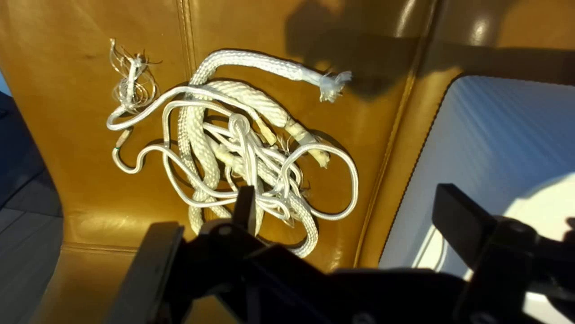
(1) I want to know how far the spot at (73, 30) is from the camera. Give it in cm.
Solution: around 33.6 cm
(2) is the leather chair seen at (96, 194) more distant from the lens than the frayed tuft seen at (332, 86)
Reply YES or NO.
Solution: YES
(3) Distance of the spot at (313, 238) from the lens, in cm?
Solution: around 40.3 cm
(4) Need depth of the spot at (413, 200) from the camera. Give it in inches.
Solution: around 12.9 in
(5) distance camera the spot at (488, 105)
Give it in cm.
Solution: around 23.2 cm
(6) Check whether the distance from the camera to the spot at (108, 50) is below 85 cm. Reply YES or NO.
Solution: YES
